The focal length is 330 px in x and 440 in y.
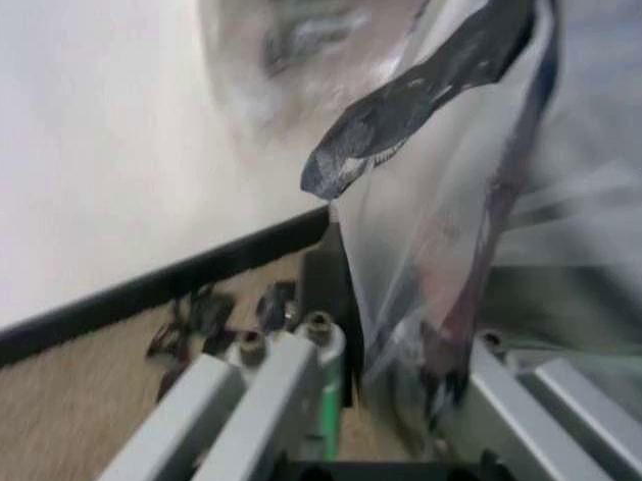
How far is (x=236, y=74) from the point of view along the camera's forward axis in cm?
33.6

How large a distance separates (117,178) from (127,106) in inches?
2.71

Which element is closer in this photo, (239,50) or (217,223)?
(239,50)

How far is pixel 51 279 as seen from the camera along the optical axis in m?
0.417

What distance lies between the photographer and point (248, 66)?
1.119 feet

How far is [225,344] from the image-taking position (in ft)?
1.473

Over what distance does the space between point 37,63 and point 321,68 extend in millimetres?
277

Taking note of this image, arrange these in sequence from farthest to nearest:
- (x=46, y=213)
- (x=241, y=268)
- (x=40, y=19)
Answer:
(x=241, y=268) → (x=46, y=213) → (x=40, y=19)

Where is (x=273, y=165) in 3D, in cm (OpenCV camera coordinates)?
(-6.4, -7.5, 44.6)

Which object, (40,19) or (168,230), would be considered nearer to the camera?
(40,19)

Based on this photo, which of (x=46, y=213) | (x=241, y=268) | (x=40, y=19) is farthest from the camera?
(x=241, y=268)

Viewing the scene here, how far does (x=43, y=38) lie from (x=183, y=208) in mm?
183

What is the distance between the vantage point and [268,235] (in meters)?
0.498

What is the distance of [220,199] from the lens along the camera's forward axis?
0.443 m

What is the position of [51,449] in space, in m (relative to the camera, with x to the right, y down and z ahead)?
(-0.319, 0.186, 0.389)

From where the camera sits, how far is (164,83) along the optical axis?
35.6 centimetres

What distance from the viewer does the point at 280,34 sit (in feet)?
1.153

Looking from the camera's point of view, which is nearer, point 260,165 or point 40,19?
point 40,19

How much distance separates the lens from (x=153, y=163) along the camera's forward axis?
1.284 ft

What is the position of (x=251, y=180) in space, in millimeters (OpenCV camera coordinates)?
(-92, -60, 445)

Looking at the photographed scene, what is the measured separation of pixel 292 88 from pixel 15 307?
0.406 meters

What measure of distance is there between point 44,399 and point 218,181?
0.309 meters

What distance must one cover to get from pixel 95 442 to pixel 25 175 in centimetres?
24.0
